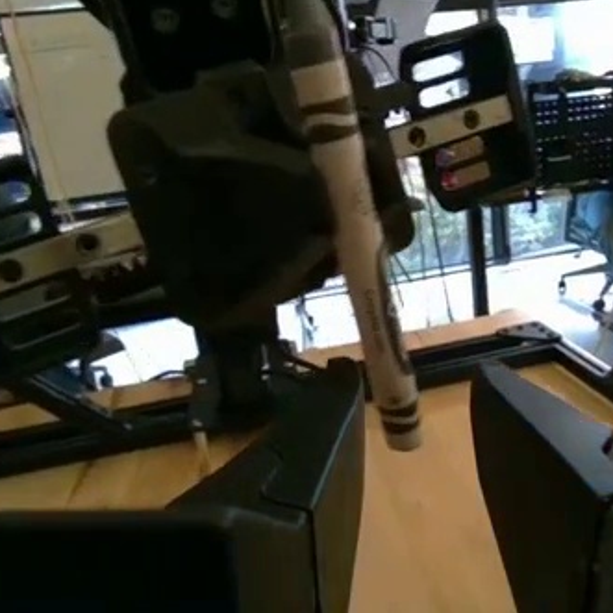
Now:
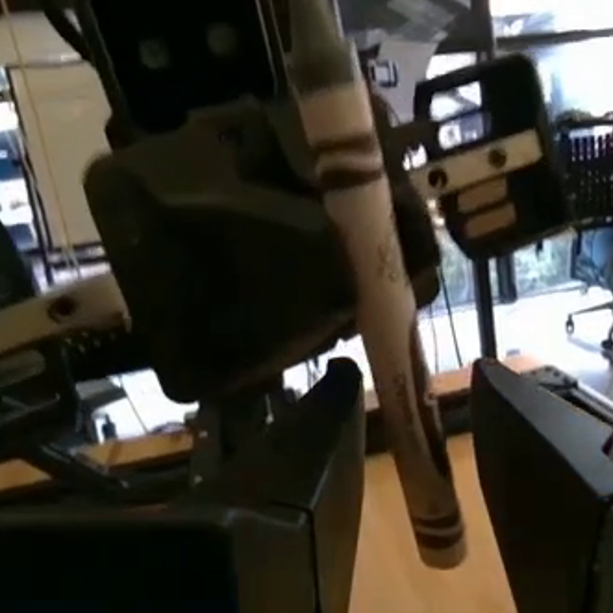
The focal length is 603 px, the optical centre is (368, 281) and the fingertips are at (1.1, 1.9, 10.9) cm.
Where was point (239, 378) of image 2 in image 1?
[241, 303]
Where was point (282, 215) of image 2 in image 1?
[276, 163]
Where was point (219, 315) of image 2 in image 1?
[226, 252]
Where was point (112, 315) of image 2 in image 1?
[130, 250]
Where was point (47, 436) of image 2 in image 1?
[72, 355]
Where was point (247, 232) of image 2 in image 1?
[251, 180]
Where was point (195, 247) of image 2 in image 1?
[205, 193]
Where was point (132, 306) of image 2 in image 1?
[148, 241]
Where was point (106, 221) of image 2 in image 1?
[128, 169]
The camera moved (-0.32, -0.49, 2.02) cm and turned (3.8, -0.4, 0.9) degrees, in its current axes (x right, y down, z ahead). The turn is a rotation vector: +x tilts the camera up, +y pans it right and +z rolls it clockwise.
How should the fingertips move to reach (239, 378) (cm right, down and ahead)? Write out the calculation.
Match in image 1: (241, 303)
Lens distortion: small
With the camera's turn undone = (241, 303) rotated by (-3.8, 0.4, -0.9) degrees = (245, 345)
Parallax in y = 345 - 378 = -33 px
Pixels from centre = 345 - 281 = 64 px
Depth = (focal length * move down - pixels from centre * move ahead) / parallax = (603 * (-0.49) - 64 * 2.02) / (-33) = (-295.47 - 129.28) / (-33) = -424.75 / (-33) = 12.9 cm
Right of the camera = (x - centre x) * depth / focal length = (239 - 368) * 12.9 / 603 = -2.8 cm
Down from the camera = (y - centre y) * depth / focal length = (378 - 281) * 12.9 / 603 = 2.1 cm
Offset = (right, down, depth) - fingertips = (-2.8, 2.1, 12.9) - (1.1, 1.9, 10.9) = (-3.9, 0.2, 2.0) cm
Between the fingers? no
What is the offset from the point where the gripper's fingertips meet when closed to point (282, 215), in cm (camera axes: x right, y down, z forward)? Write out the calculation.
Match in image 1: (276, 163)
Lens distortion: small
With the camera's turn undone = (276, 163) rotated by (-3.8, 0.4, -0.9) degrees = (280, 206)
Parallax in y = 206 - 215 = -9 px, too small to triangulate
Depth by eye: about 9.8 cm
Right of the camera = (x - centre x) * depth / focal length = (282 - 368) * 9.8 / 603 = -1.4 cm
Down from the camera = (y - centre y) * depth / focal length = (215 - 281) * 9.8 / 603 = -1.1 cm
Offset = (right, down, depth) - fingertips = (-1.4, -1.1, 9.8) - (1.1, 1.9, 10.9) = (-2.5, -3.0, -1.1) cm
Between the fingers? no
